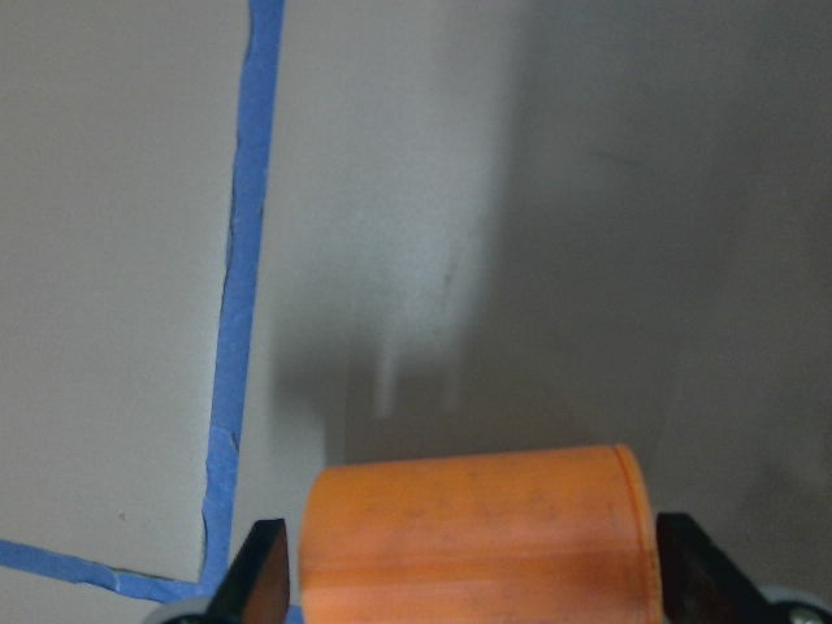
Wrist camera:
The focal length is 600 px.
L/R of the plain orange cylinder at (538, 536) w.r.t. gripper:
Right.
